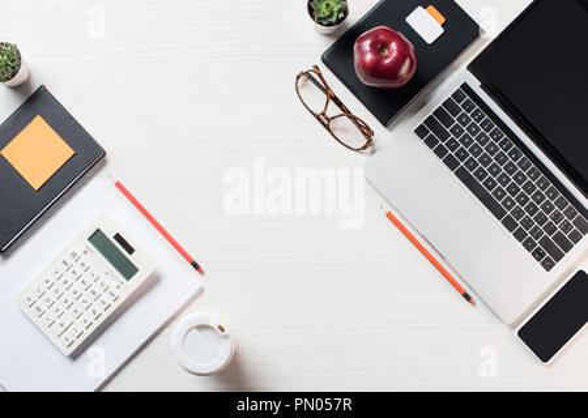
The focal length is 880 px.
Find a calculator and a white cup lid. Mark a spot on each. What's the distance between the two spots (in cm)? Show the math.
Calculator: pixel (85, 285), depth ≈ 121.6 cm
White cup lid: pixel (201, 344), depth ≈ 118.5 cm
Difference across the image ≈ 18.2 cm
Depth difference = 121.6 - 118.5 = 3.1 cm
Straight-line distance = sqrt(difference across the image^2 + depth difference^2) = sqrt(18.2^2 + 3.1^2) = 18.5 cm
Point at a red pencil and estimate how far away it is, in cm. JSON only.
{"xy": [158, 226], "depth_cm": 124.8}
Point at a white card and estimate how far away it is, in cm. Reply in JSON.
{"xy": [425, 25], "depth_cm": 123.1}
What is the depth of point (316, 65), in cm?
124.6
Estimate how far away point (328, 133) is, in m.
1.250
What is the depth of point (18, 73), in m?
1.237
